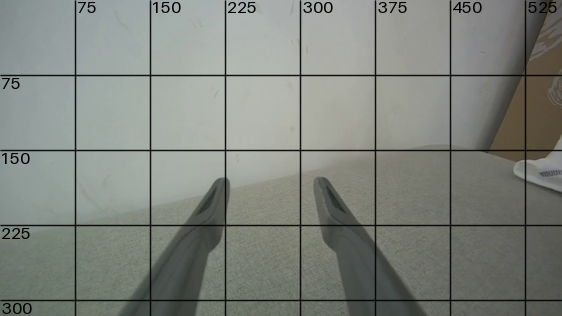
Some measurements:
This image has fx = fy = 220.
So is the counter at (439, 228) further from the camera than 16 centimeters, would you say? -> Yes
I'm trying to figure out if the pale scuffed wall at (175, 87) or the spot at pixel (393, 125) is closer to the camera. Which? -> The pale scuffed wall at (175, 87)
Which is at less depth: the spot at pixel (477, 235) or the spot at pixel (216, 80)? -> The spot at pixel (477, 235)
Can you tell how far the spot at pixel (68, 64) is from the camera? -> 27.4 centimeters
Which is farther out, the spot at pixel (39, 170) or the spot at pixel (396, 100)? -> The spot at pixel (396, 100)
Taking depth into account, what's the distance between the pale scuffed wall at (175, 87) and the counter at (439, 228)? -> 39.7 centimeters
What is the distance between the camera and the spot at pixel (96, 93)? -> 29.9 centimeters
